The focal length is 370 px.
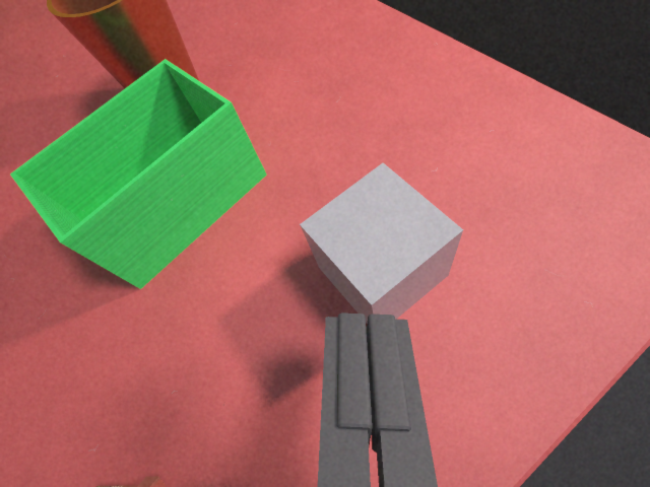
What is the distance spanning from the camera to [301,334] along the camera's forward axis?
0.628 feet

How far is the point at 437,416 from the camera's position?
16.4 centimetres

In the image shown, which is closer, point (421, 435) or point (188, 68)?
point (421, 435)

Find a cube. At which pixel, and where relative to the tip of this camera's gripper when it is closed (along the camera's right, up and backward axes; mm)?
(382, 244), offset (11, 26, -37)

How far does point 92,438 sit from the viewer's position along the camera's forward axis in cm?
18.5

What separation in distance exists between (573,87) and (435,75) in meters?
0.40

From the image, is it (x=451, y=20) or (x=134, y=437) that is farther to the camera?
(x=451, y=20)

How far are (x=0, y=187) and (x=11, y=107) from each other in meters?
0.10

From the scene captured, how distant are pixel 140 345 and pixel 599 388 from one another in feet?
0.73

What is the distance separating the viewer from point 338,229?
0.16m

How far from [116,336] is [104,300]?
0.03 metres

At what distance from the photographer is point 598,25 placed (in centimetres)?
45.1

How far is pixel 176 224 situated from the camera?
0.21 metres

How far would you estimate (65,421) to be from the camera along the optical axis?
0.627 ft

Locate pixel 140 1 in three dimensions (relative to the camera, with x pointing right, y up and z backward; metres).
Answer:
(-0.104, 0.137, -0.211)

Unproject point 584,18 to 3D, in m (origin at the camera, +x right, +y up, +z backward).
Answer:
(0.319, 0.277, -0.458)

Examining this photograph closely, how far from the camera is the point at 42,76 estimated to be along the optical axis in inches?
13.48

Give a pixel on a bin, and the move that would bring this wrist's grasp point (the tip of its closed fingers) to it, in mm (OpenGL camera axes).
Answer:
(159,192), offset (-97, 52, -74)

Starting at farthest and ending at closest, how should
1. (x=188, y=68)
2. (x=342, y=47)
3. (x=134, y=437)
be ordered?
1. (x=342, y=47)
2. (x=188, y=68)
3. (x=134, y=437)

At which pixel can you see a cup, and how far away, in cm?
(125, 35), 21.7 cm
